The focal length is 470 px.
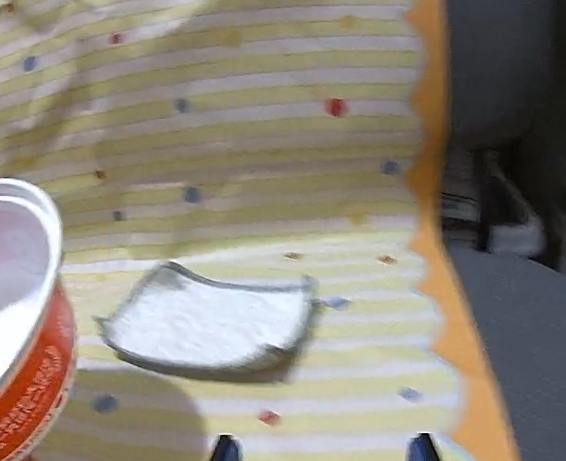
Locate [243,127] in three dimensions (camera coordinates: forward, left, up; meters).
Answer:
(0.380, 0.033, 0.086)

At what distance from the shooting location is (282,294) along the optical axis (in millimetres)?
342

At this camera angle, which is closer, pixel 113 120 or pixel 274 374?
pixel 274 374

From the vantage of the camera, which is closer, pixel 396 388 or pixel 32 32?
pixel 396 388

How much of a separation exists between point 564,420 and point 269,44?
1.097 feet

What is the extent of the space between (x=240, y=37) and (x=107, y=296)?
0.237m

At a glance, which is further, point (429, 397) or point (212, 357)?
point (212, 357)

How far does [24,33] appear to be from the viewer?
0.363 metres

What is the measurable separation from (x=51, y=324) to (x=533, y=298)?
0.981 feet

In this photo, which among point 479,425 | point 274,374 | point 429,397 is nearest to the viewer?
point 479,425

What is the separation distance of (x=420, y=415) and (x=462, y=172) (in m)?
0.246

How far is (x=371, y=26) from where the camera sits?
0.346m

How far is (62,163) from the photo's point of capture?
0.403 metres

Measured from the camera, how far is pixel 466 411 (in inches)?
8.64

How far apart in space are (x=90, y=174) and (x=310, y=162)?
20.0 cm

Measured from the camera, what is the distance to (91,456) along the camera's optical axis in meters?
0.213

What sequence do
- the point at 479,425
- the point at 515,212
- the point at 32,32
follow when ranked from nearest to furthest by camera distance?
the point at 479,425
the point at 32,32
the point at 515,212

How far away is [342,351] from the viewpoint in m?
0.280

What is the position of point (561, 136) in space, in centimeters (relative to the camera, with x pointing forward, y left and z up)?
(54.8, -37.0, 14.7)

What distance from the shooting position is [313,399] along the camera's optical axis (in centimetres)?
24.6

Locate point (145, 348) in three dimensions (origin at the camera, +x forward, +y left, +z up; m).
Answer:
(0.292, 0.092, -0.075)

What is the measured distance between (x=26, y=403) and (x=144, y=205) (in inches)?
11.52

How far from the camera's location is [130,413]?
0.242 m
